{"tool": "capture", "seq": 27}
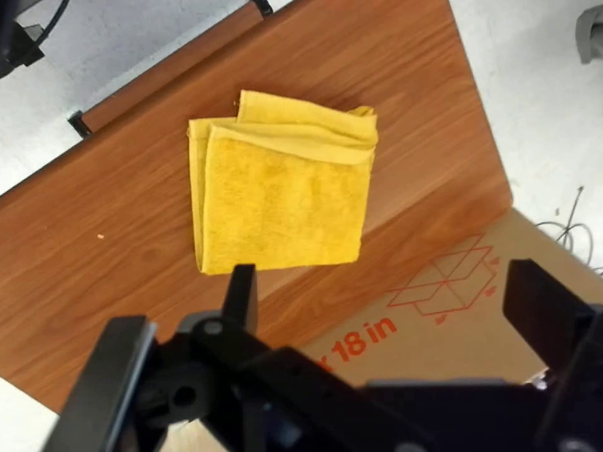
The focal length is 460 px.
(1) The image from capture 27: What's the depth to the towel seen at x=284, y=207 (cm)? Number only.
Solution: 47.7
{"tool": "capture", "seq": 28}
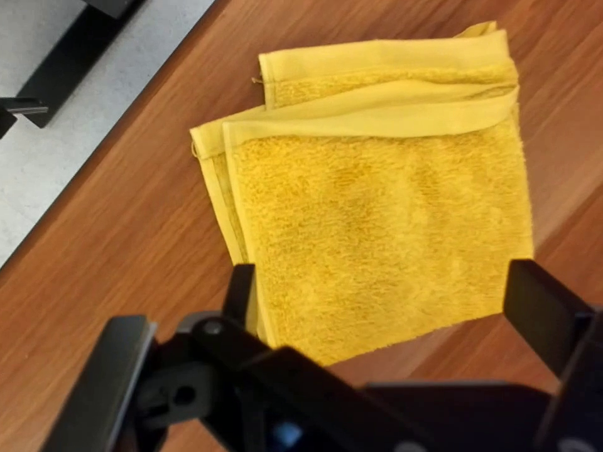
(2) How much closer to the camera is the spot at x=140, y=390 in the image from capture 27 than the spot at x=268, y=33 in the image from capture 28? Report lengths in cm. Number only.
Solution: 15.5
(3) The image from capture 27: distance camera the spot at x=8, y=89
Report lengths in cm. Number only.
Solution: 109.2
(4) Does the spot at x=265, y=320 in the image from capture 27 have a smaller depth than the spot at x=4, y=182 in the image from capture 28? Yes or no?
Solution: yes
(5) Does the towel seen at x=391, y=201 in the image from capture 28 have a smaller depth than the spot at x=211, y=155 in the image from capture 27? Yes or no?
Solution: yes
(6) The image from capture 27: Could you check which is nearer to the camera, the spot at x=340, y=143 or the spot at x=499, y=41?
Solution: spot at x=340, y=143
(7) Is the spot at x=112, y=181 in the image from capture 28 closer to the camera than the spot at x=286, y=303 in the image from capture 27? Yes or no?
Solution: yes
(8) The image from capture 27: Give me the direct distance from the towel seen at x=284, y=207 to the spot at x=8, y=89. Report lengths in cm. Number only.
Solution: 96.0
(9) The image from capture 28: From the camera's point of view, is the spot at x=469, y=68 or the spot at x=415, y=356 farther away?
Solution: spot at x=415, y=356
